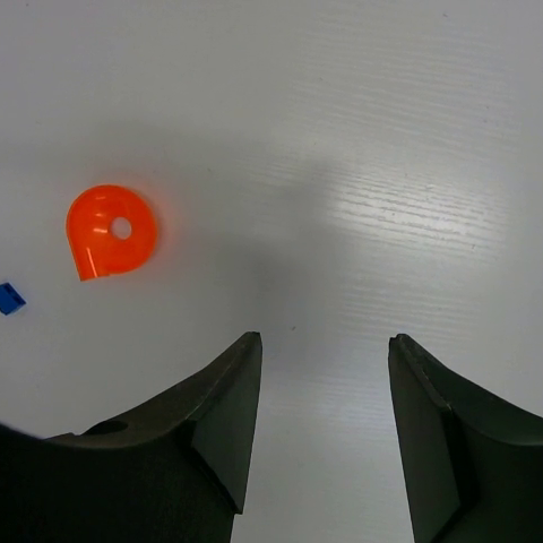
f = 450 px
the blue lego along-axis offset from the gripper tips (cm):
7.7
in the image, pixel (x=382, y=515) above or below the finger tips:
below
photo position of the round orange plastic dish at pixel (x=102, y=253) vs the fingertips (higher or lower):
higher
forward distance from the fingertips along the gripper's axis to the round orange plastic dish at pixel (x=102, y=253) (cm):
8.8
